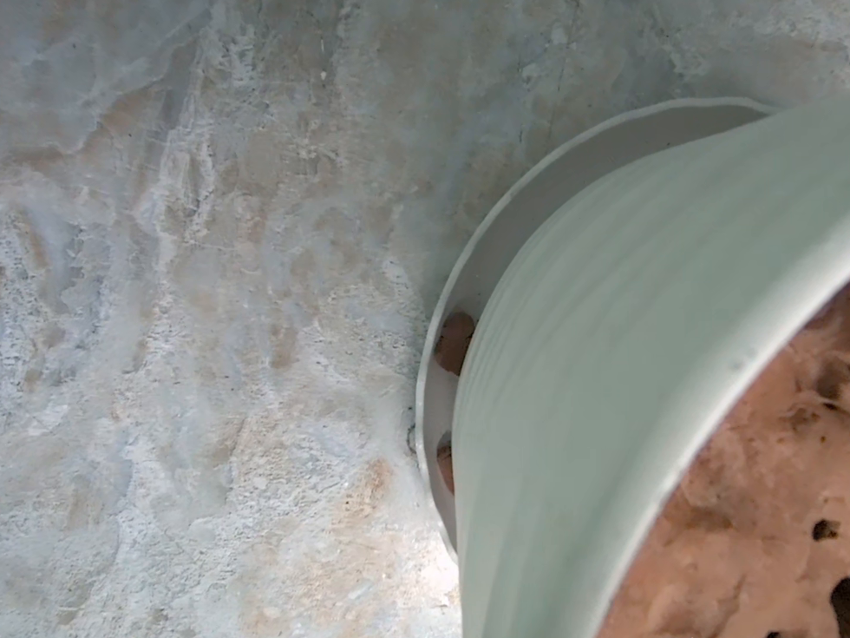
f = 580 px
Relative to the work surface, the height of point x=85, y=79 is 0.0 inches.
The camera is 8.8 inches above the work surface.
